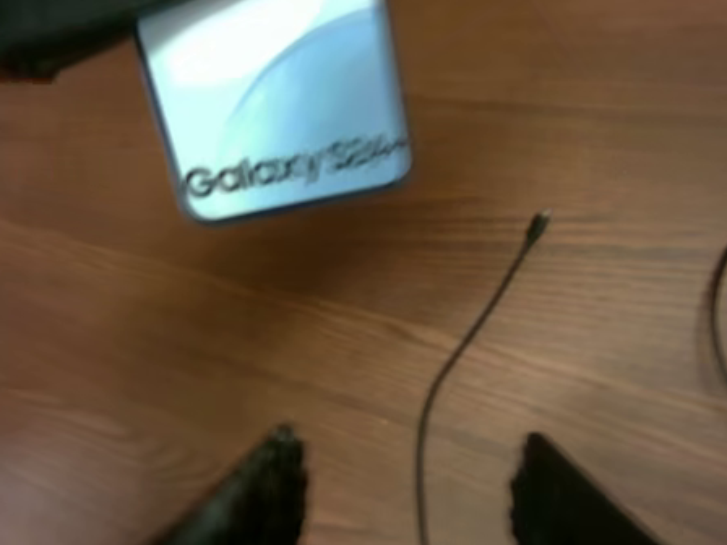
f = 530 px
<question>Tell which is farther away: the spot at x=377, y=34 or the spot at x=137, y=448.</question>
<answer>It would be the spot at x=137, y=448.</answer>
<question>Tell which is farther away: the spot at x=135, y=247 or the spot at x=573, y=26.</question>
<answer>It would be the spot at x=135, y=247.</answer>
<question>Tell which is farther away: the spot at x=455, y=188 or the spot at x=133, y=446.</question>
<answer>It would be the spot at x=133, y=446.</answer>
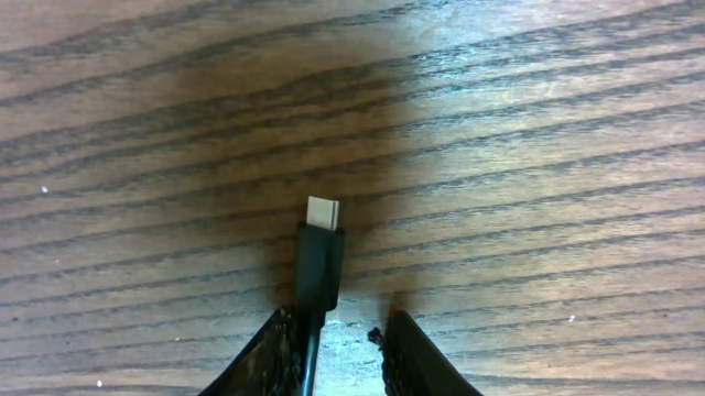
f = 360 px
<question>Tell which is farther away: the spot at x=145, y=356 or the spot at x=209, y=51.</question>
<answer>It would be the spot at x=145, y=356.</answer>
